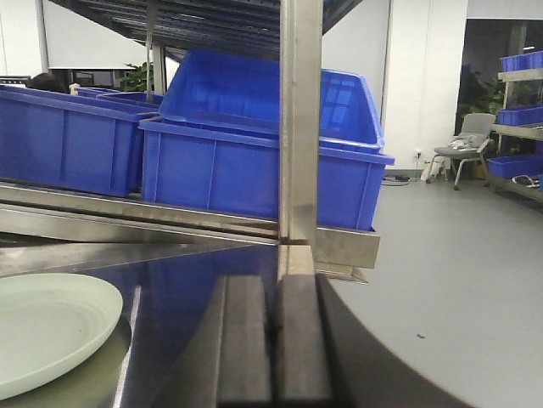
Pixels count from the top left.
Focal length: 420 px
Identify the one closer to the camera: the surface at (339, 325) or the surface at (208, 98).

the surface at (339, 325)

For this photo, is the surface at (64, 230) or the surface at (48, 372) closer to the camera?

the surface at (48, 372)

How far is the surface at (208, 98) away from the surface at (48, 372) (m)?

0.764 meters

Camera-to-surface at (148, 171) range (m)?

0.759 meters

